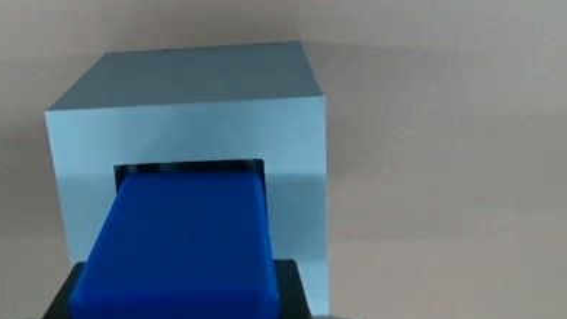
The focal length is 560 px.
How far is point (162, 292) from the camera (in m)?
0.12
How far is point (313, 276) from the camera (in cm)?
18.9
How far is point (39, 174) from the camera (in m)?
0.27
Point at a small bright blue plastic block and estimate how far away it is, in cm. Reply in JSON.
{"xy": [175, 302], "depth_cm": 12.0}
